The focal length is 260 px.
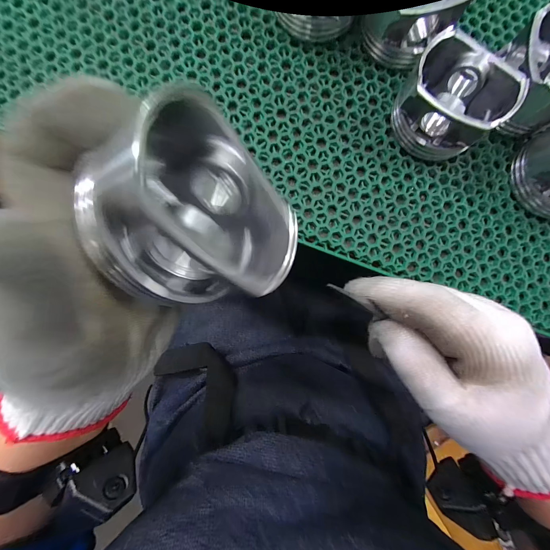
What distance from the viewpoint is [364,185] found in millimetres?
230

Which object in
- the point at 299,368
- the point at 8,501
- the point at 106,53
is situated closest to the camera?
the point at 8,501

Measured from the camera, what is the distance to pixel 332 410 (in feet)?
0.903

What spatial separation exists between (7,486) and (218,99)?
0.977ft

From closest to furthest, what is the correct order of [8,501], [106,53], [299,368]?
1. [8,501]
2. [106,53]
3. [299,368]

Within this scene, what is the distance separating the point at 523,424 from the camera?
0.388 feet

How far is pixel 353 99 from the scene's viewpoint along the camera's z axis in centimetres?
23.0

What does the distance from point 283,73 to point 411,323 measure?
0.232 meters

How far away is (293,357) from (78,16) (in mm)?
394

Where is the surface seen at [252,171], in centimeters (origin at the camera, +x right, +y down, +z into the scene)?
(-1.0, -4.5, 11.4)

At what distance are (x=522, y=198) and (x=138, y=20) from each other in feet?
1.207

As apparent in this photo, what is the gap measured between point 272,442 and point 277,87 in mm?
305

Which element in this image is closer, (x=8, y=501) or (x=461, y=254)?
(x=8, y=501)

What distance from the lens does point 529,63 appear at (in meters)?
0.191

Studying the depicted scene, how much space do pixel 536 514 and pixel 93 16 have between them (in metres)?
0.491

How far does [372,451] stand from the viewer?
0.860ft

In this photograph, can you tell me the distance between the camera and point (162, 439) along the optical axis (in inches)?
12.89

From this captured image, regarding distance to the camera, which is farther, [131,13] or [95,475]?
[131,13]

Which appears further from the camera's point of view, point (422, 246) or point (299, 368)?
point (299, 368)

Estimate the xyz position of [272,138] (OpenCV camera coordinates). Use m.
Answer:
(-0.002, -0.119, 0.227)

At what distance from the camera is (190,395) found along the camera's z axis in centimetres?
34.0

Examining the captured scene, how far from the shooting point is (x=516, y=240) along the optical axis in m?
0.232

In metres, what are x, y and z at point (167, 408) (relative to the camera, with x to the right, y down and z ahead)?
(-0.144, 0.179, 0.349)
